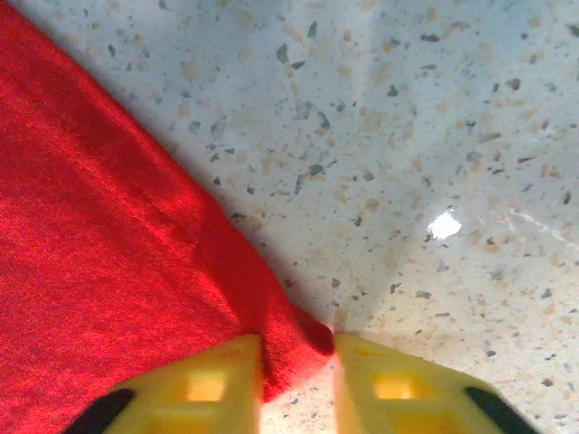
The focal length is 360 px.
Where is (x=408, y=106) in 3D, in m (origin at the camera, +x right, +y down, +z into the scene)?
(0.023, -0.023, 0.070)

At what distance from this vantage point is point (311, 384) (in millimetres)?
96

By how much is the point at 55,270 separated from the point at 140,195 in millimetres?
34

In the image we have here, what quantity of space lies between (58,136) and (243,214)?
0.045 m

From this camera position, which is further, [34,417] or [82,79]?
[34,417]

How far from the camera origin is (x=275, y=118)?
7.4cm

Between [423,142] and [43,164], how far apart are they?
8.5 cm

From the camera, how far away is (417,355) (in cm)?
8.9

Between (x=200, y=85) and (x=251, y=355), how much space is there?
0.059 m

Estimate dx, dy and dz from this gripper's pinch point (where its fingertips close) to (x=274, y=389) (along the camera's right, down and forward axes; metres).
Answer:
(-0.006, 0.010, 0.001)

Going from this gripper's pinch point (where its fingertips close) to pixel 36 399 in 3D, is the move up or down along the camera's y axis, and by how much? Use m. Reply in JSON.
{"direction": "down", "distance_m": 0.019}

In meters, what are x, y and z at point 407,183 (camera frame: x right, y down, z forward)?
(0.025, -0.008, 0.075)

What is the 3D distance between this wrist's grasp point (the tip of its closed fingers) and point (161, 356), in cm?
3.7

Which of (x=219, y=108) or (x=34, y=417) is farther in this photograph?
(x=34, y=417)

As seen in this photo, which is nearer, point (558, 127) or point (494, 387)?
point (558, 127)

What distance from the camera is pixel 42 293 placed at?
9.4 cm

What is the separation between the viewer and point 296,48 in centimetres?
6.9

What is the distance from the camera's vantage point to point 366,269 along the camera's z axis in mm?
83

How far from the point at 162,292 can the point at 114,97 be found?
0.156 feet

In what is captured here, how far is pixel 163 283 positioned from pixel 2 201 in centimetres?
4.3

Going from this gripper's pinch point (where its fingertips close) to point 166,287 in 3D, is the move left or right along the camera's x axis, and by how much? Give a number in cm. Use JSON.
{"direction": "left", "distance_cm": 3.3}

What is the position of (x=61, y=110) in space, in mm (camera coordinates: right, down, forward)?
(-50, -24, 77)

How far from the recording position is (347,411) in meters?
0.067

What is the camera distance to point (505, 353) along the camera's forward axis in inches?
3.38

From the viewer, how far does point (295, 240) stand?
0.271 feet
